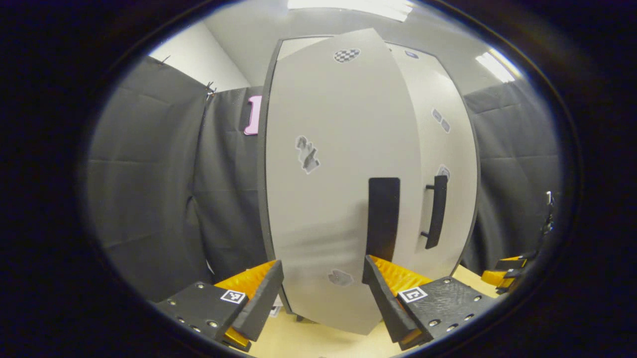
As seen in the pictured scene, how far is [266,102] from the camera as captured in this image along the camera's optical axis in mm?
272

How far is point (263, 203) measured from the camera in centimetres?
28.1

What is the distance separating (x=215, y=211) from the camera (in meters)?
0.792

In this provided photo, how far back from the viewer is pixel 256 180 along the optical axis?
857 millimetres

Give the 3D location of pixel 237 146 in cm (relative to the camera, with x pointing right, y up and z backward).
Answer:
(-49.6, 23.6, -85.8)

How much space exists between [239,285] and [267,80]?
1.313 feet

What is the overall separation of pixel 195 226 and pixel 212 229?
116 mm

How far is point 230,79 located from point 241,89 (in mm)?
1265

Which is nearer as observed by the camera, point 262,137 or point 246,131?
point 262,137

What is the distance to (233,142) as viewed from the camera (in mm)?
857

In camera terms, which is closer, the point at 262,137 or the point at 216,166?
the point at 262,137

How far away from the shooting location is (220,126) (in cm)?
85.5

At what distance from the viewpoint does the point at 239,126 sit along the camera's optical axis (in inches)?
34.09

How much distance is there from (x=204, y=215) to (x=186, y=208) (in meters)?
0.127

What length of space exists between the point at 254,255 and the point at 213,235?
291mm

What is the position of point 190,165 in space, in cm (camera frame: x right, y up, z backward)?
(-79.6, 10.6, -74.1)

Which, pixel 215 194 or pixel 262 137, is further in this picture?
pixel 215 194

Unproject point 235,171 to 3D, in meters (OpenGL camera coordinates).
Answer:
(-0.492, 0.061, -0.846)

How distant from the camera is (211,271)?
70.8cm

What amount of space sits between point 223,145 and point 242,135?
0.150 meters

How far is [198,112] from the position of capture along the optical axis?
777 millimetres
